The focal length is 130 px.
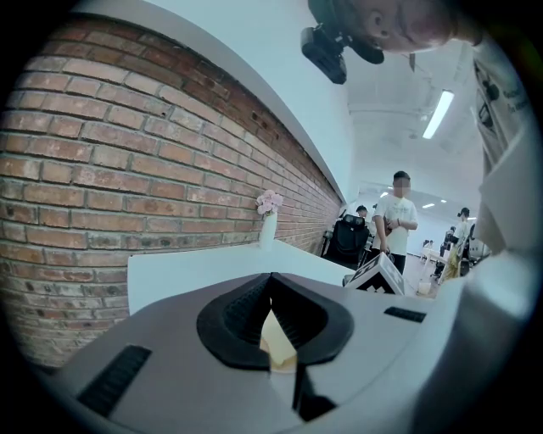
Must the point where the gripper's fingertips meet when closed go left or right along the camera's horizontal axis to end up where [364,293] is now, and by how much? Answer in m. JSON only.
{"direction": "right", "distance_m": 0.052}

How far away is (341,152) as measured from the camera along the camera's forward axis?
140.6 centimetres

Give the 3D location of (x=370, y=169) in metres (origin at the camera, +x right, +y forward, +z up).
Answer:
(2.634, 2.791, 1.159)

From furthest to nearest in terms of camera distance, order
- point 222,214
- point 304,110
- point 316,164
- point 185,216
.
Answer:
point 316,164 > point 304,110 > point 222,214 > point 185,216

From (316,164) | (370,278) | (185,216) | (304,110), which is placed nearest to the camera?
(370,278)

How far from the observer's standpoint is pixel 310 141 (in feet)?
2.30

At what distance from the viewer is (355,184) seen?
3.06m

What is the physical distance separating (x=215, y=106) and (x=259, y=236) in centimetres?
65.2

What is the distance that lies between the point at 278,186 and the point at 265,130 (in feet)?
1.05

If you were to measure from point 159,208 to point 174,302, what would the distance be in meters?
0.39

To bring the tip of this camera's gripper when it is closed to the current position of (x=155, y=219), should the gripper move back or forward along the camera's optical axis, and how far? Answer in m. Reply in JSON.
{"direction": "forward", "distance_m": 0.203}

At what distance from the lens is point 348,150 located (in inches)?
71.81

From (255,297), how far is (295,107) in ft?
2.33

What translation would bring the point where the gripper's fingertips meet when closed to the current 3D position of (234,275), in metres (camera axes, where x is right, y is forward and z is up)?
(-0.123, 0.266, -0.143)

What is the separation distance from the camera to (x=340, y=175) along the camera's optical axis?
1563 millimetres

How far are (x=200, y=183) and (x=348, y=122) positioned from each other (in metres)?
2.32

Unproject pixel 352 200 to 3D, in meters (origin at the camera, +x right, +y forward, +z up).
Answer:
(2.201, 3.096, 0.355)

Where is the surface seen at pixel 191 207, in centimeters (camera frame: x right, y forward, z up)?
(-27.4, 40.0, 2.2)

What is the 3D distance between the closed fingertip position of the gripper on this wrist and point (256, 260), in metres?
0.43

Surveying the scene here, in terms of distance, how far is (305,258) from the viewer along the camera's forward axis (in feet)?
2.15

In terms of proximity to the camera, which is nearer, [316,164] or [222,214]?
[222,214]

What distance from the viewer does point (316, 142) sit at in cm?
75.3

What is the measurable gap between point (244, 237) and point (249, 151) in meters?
0.42

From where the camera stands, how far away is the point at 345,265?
4.884 feet

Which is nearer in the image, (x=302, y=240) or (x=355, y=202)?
(x=302, y=240)

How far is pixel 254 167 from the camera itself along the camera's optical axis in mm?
583

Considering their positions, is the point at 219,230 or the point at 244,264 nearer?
the point at 244,264
